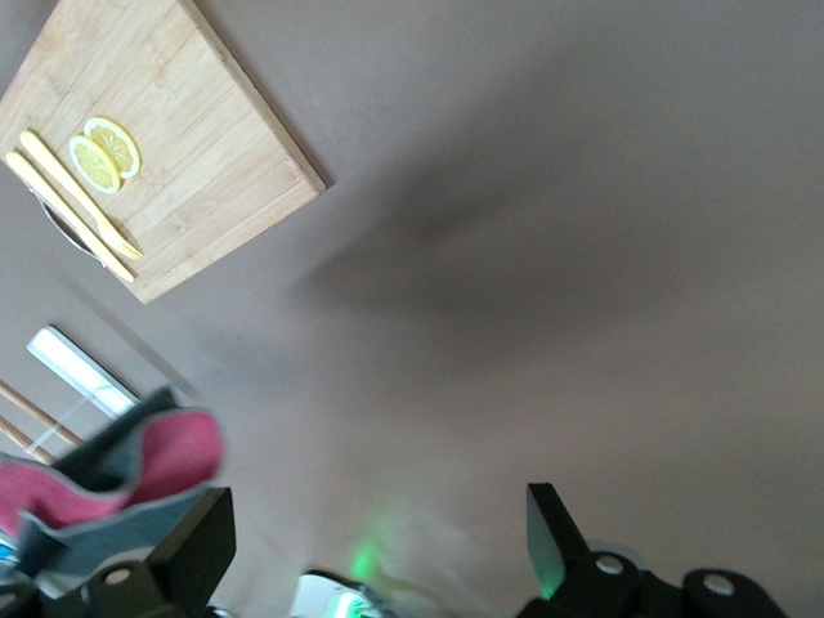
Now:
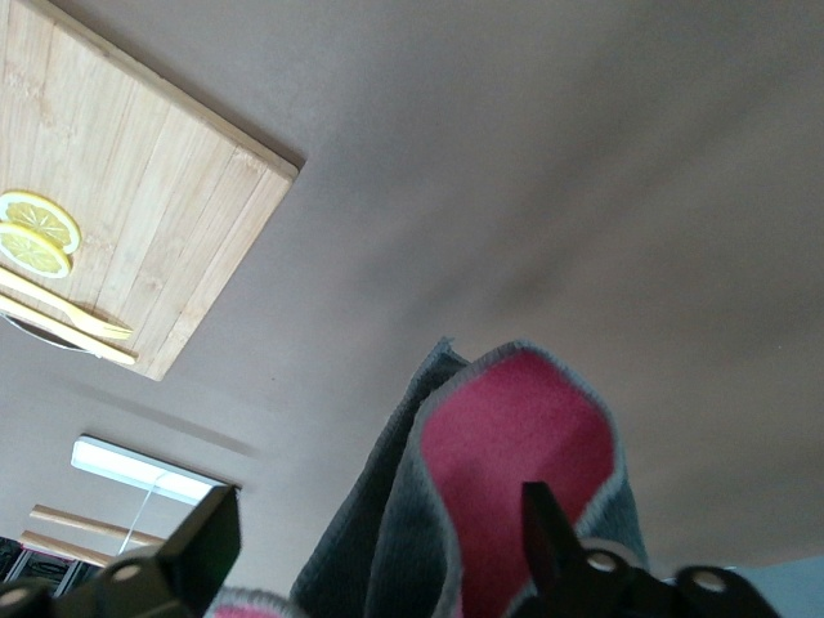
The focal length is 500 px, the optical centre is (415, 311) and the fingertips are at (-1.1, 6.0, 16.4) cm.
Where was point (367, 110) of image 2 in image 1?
[392, 167]
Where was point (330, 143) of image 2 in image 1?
[356, 179]
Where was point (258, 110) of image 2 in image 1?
[314, 136]
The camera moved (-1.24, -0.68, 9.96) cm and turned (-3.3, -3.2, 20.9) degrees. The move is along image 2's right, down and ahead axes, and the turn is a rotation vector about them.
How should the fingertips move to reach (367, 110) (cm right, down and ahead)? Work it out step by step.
In image 1: (392, 167)
Lens distortion: small
With the camera's turn undone = (392, 167) rotated by (3.3, 3.2, -20.9) degrees = (363, 150)
Disparity in y = 150 - 110 = 40 px
Pixels from centre = 150 - 311 = -161 px
Depth = (focal length * move down - pixels from centre * move ahead) / disparity = (500 * (-0.68) - (-161) * 9.96) / 40 = (-340 - (-1603.56)) / 40 = 1263.56 / 40 = 31.6 cm
Right of the camera = (x - centre x) * depth / focal length = (367 - 415) * 31.6 / 500 = -3.0 cm
Down from the camera = (y - centre y) * depth / focal length = (110 - 311) * 31.6 / 500 = -12.7 cm
From the fingertips = (right, down, depth) - fingertips = (-3.0, -12.7, 31.6) - (-1.1, 6.0, 16.4) = (-1.9, -18.7, 15.2) cm
Between the fingers? no
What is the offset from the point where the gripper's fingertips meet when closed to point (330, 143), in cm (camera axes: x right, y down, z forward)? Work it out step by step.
In image 1: (356, 179)
Lens distortion: small
With the camera's turn undone = (356, 179) rotated by (3.3, 3.2, -20.9) degrees = (334, 175)
Disparity in y = 175 - 143 = 32 px
Pixels from centre = 175 - 311 = -136 px
Depth = (focal length * move down - pixels from centre * move ahead) / disparity = (500 * (-0.68) - (-136) * 9.96) / 32 = (-340 - (-1354.56)) / 32 = 1014.56 / 32 = 31.7 cm
Right of the camera = (x - centre x) * depth / focal length = (330 - 415) * 31.7 / 500 = -5.4 cm
Down from the camera = (y - centre y) * depth / focal length = (143 - 311) * 31.7 / 500 = -10.7 cm
From the fingertips = (right, down, depth) - fingertips = (-5.4, -10.7, 31.7) - (-1.1, 6.0, 16.4) = (-4.3, -16.7, 15.3) cm
Between the fingers? no
